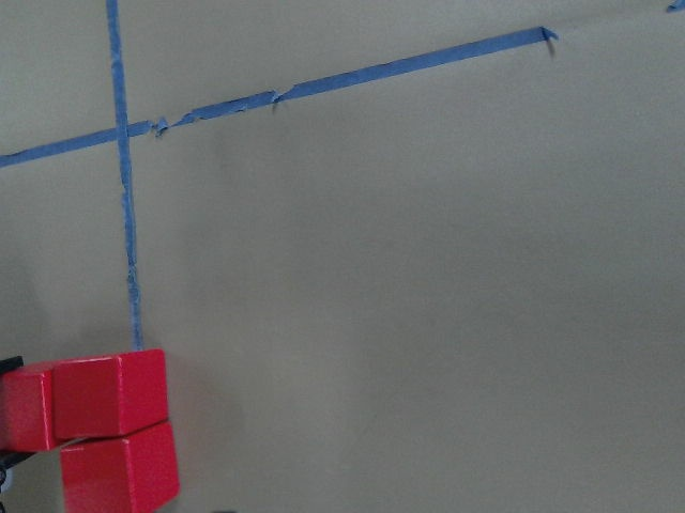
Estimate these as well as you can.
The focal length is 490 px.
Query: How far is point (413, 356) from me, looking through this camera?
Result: 31.8 cm
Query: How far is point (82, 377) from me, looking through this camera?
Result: 31.2 cm
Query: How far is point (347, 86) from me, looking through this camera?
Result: 34.4 cm
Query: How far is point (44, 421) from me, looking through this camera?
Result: 30.8 cm
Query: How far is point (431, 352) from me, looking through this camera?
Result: 31.5 cm
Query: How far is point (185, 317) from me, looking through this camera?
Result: 35.6 cm
